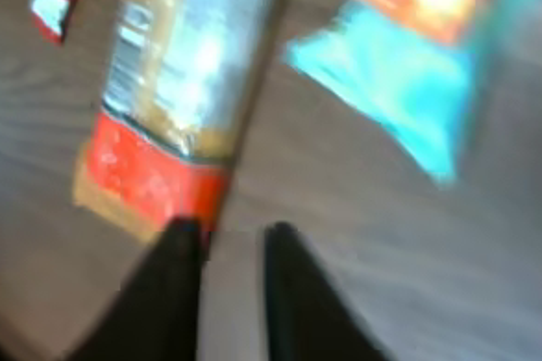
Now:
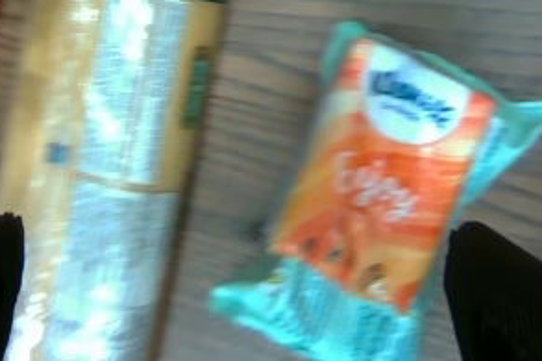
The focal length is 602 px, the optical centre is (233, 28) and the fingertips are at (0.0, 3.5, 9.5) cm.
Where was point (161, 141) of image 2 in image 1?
out of view
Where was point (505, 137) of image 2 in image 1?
out of view
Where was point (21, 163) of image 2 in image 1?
out of view
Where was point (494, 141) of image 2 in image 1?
out of view
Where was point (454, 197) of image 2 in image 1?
out of view
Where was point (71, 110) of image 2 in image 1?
out of view
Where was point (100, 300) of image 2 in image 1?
[203, 55]
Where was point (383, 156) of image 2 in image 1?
out of view
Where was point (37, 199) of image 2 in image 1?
out of view
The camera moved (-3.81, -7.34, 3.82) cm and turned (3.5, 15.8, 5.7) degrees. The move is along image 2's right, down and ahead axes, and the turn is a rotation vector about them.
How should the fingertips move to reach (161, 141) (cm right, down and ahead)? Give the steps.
Match in image 1: out of view, so can't triangulate
Estimated depth: about 23.6 cm
Right of the camera = (x - centre x) * depth / focal length = (161 - 233) * 23.6 / 602 = -2.8 cm
Down from the camera = (y - centre y) * depth / focal length = (141 - 28) * 23.6 / 602 = 4.4 cm
From the fingertips = (right, down, depth) - fingertips = (-2.8, 4.4, 23.6) - (0.0, 3.5, 9.5) = (-2.8, 0.9, 14.1) cm
Between the fingers? no
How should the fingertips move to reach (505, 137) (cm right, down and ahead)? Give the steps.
Match in image 1: out of view, so can't triangulate
Estimated depth: about 20.2 cm
Right of the camera = (x - centre x) * depth / focal length = (505 - 233) * 20.2 / 602 = 9.1 cm
Down from the camera = (y - centre y) * depth / focal length = (137 - 28) * 20.2 / 602 = 3.7 cm
From the fingertips = (right, down, depth) - fingertips = (9.1, 3.7, 20.2) - (0.0, 3.5, 9.5) = (9.1, 0.2, 10.7) cm
Between the fingers? no
